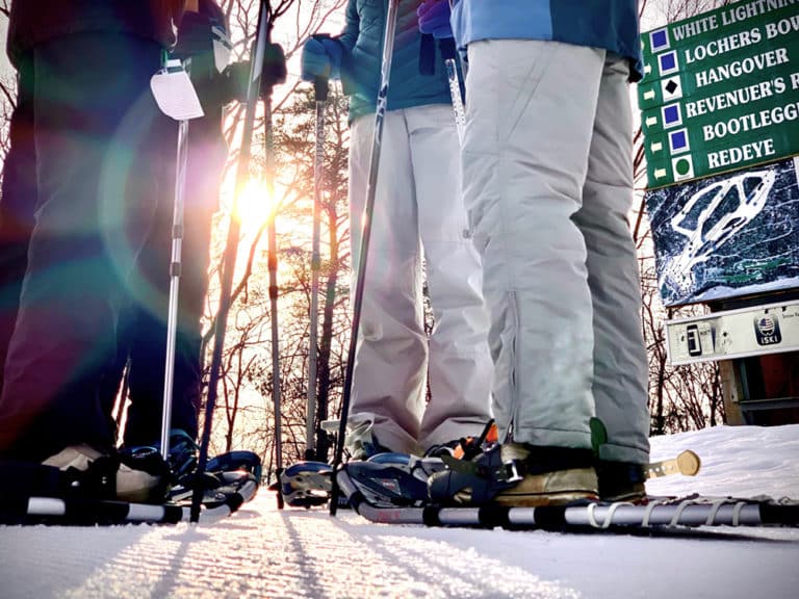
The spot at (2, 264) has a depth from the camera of 2.15 m.
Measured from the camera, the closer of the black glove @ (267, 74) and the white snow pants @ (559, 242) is the white snow pants.
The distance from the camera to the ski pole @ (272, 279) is 2.37 m.
